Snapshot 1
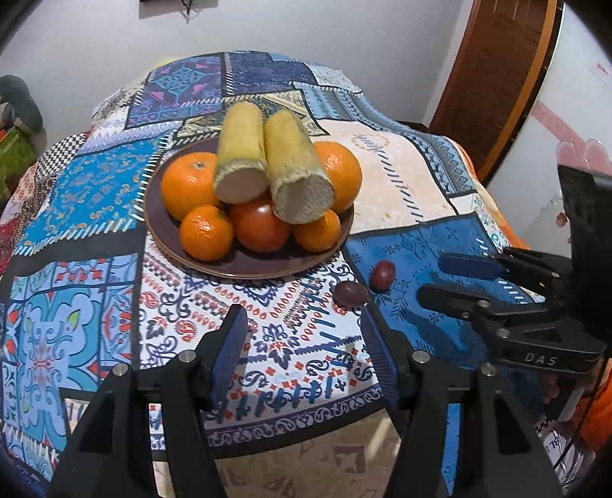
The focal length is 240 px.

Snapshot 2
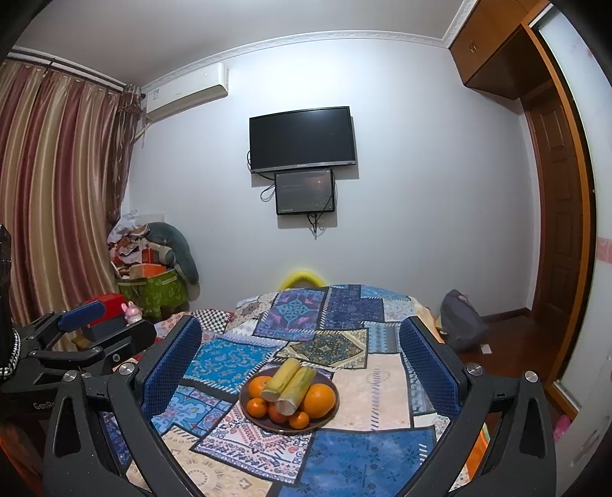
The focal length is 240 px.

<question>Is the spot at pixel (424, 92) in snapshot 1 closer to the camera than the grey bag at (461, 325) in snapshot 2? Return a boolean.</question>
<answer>False</answer>
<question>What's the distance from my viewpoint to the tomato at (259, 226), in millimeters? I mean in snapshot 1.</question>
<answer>158 millimetres.</answer>
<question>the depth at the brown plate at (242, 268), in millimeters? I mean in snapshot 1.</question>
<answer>160 millimetres.</answer>
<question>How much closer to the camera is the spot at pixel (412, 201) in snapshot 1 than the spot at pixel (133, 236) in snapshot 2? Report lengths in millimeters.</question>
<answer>1412 millimetres.</answer>
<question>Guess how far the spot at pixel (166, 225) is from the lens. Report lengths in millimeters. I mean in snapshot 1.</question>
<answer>170 millimetres.</answer>
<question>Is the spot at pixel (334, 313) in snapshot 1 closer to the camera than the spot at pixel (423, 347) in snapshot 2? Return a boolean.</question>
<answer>False</answer>
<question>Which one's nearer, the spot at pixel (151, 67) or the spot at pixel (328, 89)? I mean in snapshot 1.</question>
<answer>The spot at pixel (328, 89).</answer>
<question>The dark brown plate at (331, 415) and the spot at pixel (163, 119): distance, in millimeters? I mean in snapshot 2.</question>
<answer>2438 millimetres.</answer>
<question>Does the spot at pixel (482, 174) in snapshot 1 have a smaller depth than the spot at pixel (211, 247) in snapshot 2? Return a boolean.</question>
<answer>True</answer>
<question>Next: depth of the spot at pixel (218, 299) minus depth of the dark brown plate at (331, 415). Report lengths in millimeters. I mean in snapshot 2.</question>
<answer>1482 millimetres.</answer>
